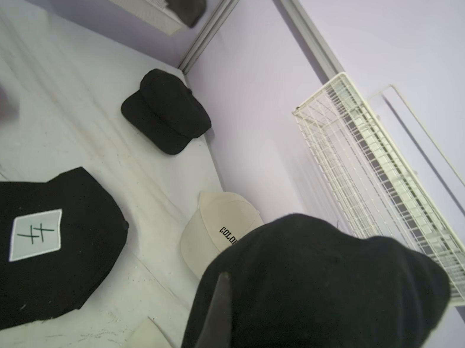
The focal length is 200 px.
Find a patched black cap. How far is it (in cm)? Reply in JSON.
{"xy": [40, 236], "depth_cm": 24.3}
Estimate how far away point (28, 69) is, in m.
0.373
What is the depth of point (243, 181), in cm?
58.5
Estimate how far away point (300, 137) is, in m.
0.477
